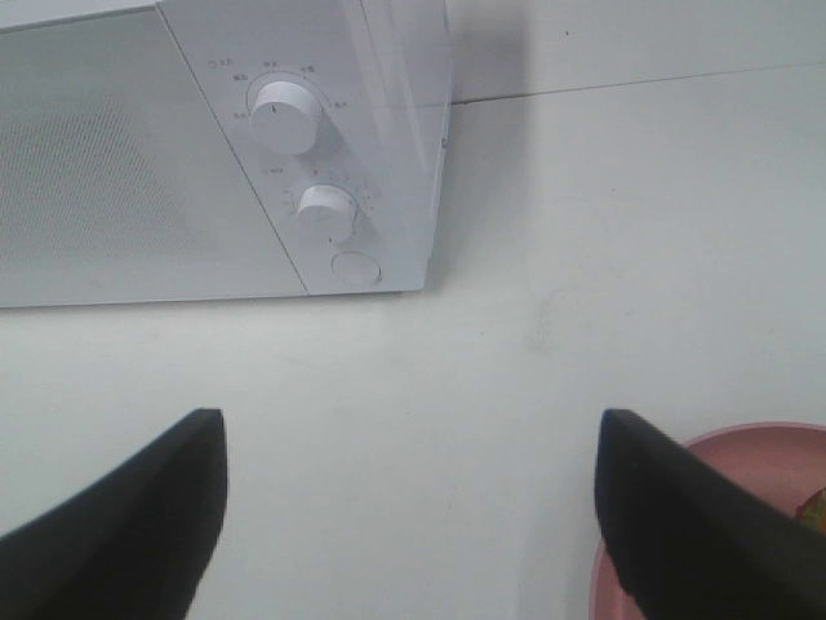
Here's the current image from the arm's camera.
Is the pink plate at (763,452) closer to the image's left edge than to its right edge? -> no
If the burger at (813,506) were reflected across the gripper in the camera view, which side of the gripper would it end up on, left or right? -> left
